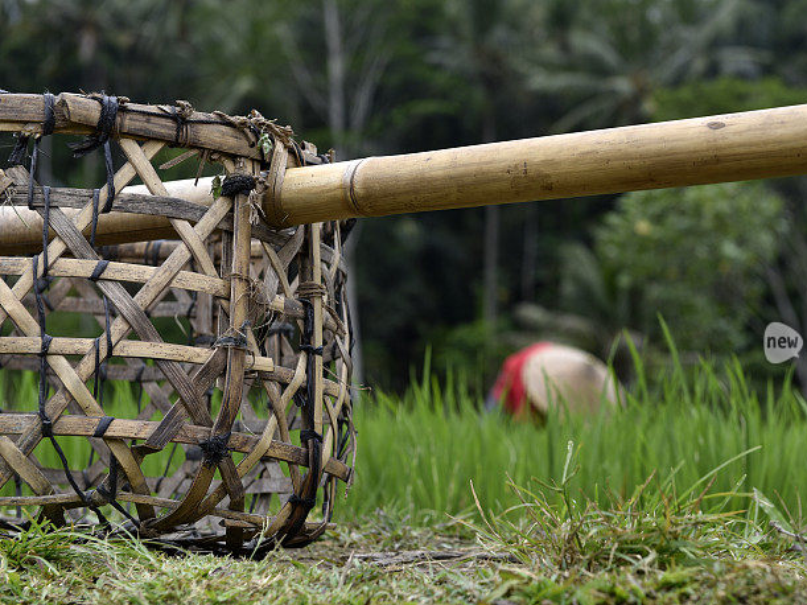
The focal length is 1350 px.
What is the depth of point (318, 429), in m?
2.292
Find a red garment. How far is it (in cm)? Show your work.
Pixel: (514, 381)
Edge pixels: (503, 407), (528, 345)
Span in pixels = √((528 − 503)² + (407 − 345)²) = 67 px
Real span ≈ 24.7 cm
Distance from the camera = focal length × real span / span in pixels = 1350 × 24.7 / 67 = 497.7 cm
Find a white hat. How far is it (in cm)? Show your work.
Pixel: (568, 381)
Edge pixels: (522, 371), (617, 390)
Span in pixels = √((617 − 522)² + (390 − 371)²) = 97 px
Real span ≈ 35.5 cm
Distance from the camera = focal length × real span / span in pixels = 1350 × 35.5 / 97 = 494.1 cm
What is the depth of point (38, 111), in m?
2.192
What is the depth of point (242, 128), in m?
2.275
